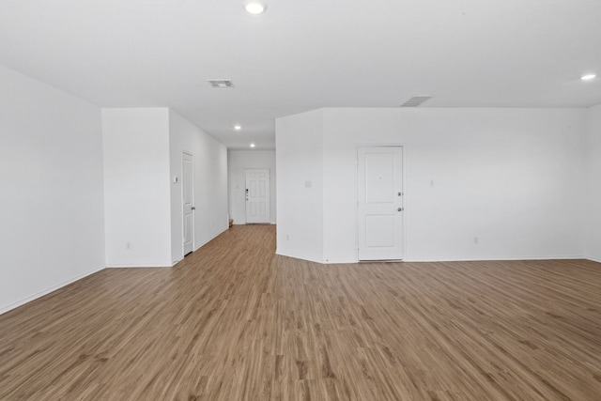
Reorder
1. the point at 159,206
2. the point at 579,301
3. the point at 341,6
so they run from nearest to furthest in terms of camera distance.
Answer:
the point at 341,6 < the point at 579,301 < the point at 159,206

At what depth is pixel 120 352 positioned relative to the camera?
2.51 metres

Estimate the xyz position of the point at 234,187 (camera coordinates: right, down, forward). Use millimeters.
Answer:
(-2584, -513, 11680)

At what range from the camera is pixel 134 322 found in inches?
122

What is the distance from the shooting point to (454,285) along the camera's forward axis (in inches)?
166

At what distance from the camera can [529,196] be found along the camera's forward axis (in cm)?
565

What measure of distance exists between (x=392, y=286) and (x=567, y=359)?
1.98m

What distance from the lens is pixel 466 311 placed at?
130 inches

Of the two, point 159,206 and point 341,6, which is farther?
point 159,206

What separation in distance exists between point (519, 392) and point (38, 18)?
4.61m

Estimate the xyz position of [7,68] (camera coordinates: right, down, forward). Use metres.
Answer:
(-3.39, -1.53, 3.47)

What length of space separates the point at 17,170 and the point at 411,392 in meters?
4.73

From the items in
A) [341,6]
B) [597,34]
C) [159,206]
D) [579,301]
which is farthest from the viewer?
[159,206]

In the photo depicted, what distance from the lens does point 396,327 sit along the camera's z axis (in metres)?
2.93

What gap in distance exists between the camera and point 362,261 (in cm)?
556

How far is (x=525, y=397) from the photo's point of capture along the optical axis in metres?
1.92

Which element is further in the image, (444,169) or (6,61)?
(444,169)

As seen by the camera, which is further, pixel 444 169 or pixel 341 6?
pixel 444 169

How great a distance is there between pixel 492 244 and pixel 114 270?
6.84 metres

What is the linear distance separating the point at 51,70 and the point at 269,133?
4.97 m

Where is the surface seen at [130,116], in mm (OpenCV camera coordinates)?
(-2997, -1469, 5262)

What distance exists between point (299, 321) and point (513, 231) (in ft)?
15.9

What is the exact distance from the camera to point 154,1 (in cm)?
227
